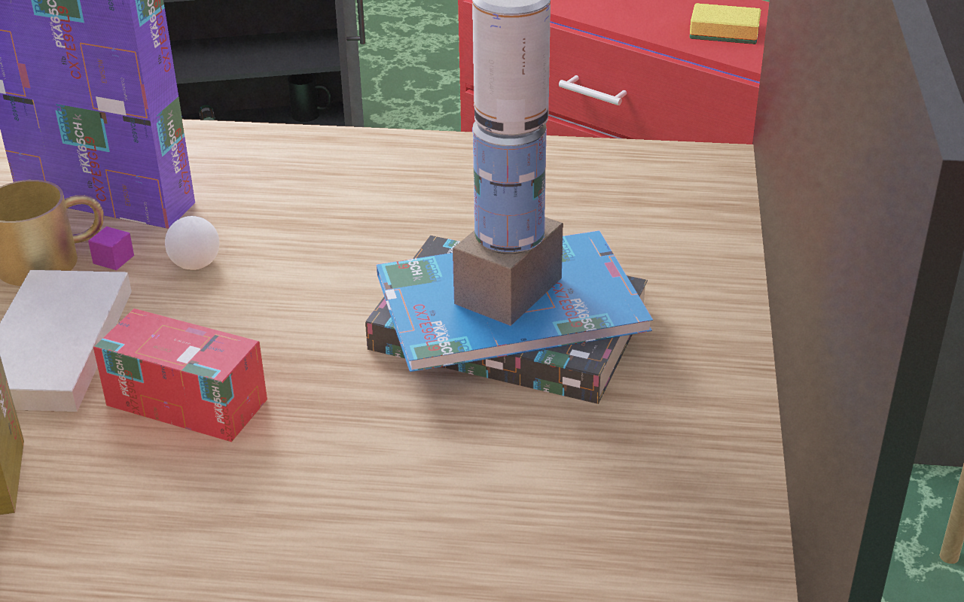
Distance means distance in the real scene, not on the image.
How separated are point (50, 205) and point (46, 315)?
171mm

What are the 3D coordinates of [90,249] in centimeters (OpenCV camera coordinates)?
(-41.7, -5.5, 145.7)

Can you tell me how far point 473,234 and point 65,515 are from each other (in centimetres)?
44.6

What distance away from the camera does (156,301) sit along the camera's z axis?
1413 mm

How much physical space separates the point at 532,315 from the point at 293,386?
237mm

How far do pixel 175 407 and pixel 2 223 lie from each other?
0.314m

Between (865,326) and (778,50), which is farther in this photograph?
(778,50)

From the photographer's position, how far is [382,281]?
135.4cm

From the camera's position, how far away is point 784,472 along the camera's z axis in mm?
1195

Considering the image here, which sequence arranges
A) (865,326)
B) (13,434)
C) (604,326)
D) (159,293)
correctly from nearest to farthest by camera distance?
(865,326), (13,434), (604,326), (159,293)

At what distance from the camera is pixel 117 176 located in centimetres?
150.5

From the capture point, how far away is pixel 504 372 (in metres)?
1.293

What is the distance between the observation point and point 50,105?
1.480 meters

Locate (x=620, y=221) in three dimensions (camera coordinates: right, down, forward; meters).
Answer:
(0.154, -0.089, 1.525)

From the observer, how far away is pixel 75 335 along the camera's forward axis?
4.346 feet

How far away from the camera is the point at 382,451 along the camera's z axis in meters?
1.224

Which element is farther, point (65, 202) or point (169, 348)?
point (65, 202)
